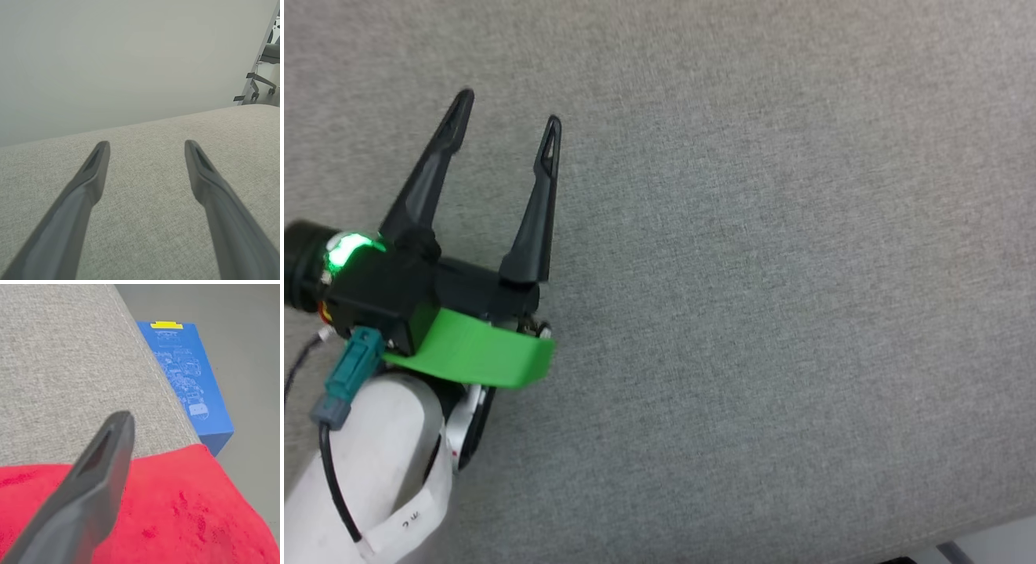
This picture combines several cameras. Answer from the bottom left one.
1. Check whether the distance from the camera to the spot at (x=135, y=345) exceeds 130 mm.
Yes
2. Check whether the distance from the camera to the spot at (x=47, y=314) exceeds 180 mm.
Yes
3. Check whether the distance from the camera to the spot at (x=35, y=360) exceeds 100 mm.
Yes
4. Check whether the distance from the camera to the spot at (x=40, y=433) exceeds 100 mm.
Yes
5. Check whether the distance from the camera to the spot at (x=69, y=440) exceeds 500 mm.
No
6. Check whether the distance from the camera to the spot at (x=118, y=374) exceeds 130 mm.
Yes
